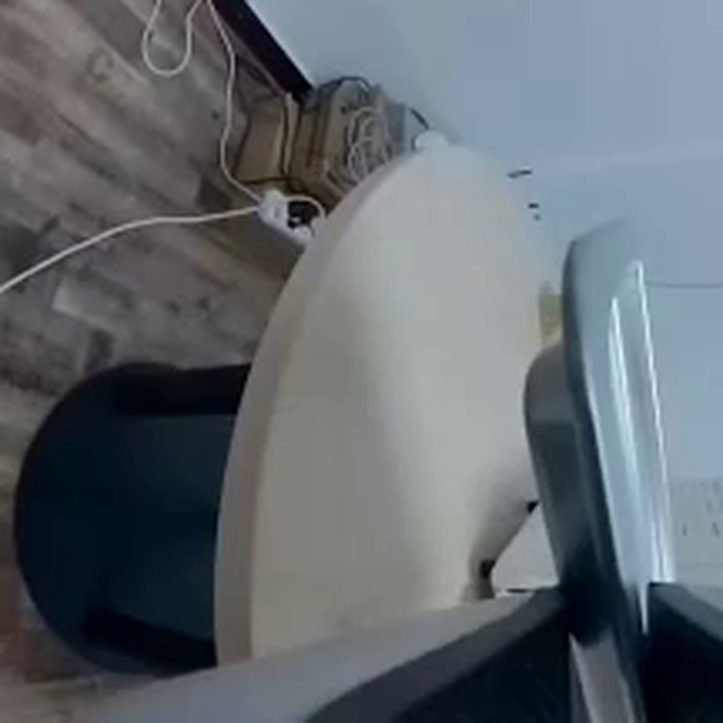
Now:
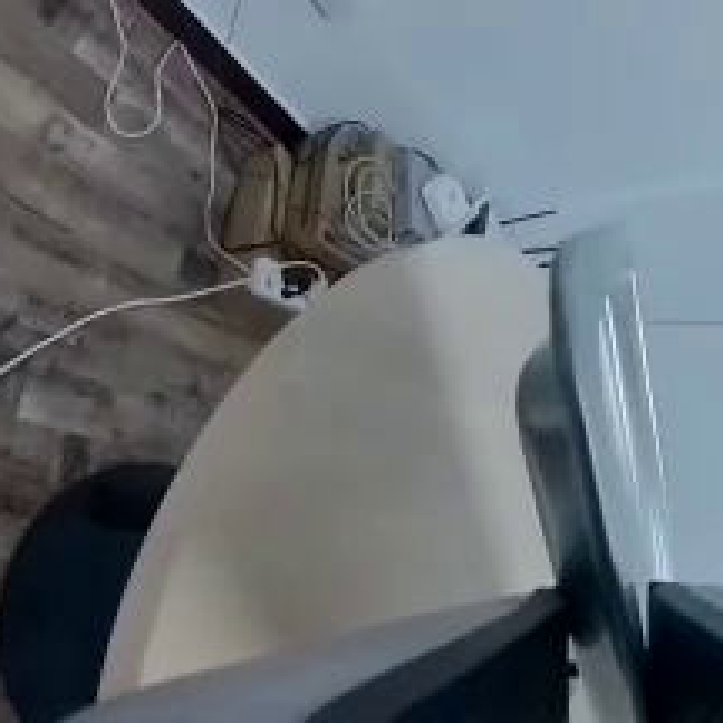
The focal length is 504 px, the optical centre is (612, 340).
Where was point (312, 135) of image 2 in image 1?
[317, 88]
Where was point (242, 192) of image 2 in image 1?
[253, 133]
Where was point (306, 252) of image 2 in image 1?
[309, 189]
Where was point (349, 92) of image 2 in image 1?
[357, 50]
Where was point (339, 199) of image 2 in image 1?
[342, 144]
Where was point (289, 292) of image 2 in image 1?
[293, 223]
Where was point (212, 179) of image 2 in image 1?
[228, 119]
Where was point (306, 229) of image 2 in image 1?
[310, 168]
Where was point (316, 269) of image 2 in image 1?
[317, 205]
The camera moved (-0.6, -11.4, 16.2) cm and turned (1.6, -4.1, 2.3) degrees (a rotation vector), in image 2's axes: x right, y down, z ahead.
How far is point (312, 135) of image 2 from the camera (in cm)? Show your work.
Match in image 1: (317, 88)
Lens distortion: too large to triangulate
Estimated depth ≈ 102.8 cm
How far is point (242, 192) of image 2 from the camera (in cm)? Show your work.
Match in image 1: (253, 133)
Lens distortion: too large to triangulate
Estimated depth ≈ 93.7 cm
